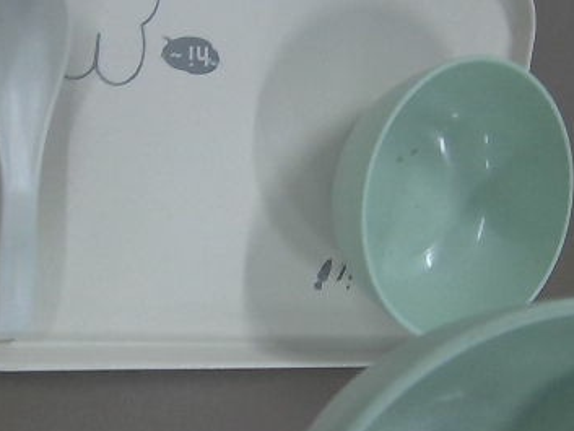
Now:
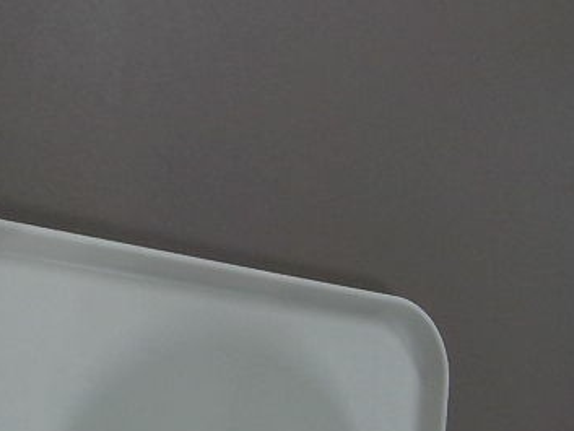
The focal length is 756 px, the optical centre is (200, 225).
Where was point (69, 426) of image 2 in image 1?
[258, 35]
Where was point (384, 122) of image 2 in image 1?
out of view
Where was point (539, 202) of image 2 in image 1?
out of view
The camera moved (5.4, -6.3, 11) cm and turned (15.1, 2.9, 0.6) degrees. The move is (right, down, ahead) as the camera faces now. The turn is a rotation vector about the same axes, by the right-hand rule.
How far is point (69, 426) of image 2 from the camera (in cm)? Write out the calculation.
Same point in image 1: (258, 35)
Lens distortion: small
With the camera's turn undone = (258, 35) rotated by (-15.1, -2.9, -0.6) degrees = (217, 238)
Shift in y = 238 − 426 = -188 px
Pixels from centre = 238 − 225 = 13 px
Depth = (focal length × move down − pixels from centre × move ahead) ÷ shift = (756 × (-6.3) − 13 × 11) ÷ (-188) = (-4762.8 − 143) ÷ (-188) = -4905.8 ÷ (-188) = 26.1 cm
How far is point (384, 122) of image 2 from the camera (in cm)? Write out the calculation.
Same point in image 1: out of view, so can't triangulate
Estimated depth ≈ 34.6 cm
